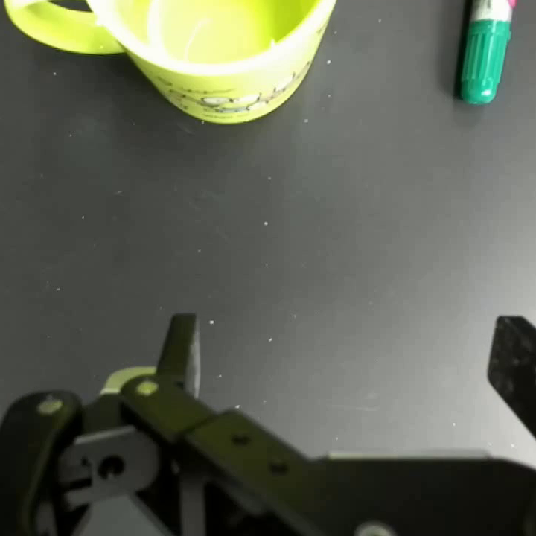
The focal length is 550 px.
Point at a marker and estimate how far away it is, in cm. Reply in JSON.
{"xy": [489, 28], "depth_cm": 24.3}
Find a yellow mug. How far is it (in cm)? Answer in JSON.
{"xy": [221, 50], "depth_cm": 25.7}
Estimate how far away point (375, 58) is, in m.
0.259
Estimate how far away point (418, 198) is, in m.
0.265
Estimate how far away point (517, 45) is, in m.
0.257
